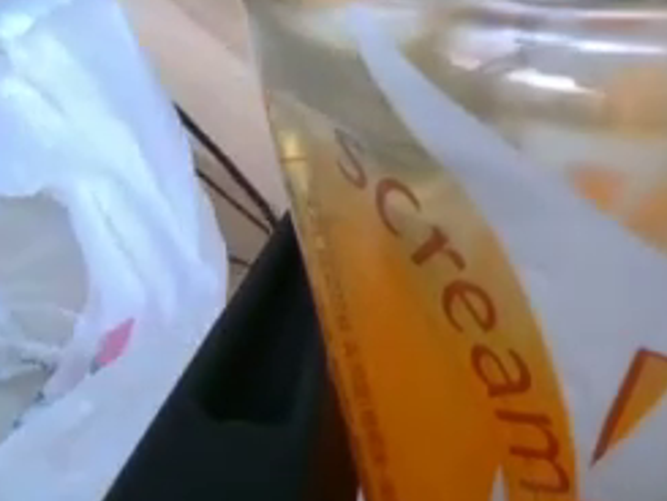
Question: The point at column 243, row 458 is how far from the camera (inches)?
Answer: 3.1 inches

Question: Can you tell how far the point at column 183, row 428 is from the camera (inches)?
Answer: 3.3 inches

Question: Which of the two, the point at column 42, row 287 or the point at column 559, row 289, is further from the camera?
Answer: the point at column 42, row 287

